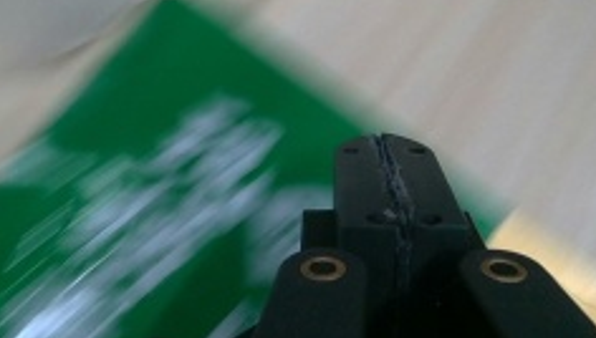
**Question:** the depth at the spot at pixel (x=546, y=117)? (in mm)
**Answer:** Roughly 155 millimeters.

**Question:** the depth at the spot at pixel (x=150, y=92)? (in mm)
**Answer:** Roughly 152 millimeters.

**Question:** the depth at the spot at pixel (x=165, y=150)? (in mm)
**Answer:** Roughly 146 millimeters.

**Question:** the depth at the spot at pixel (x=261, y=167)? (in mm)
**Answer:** Roughly 146 millimeters.

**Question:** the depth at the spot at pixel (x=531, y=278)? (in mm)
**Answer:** Roughly 69 millimeters.

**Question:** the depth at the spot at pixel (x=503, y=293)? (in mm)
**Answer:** Roughly 66 millimeters.

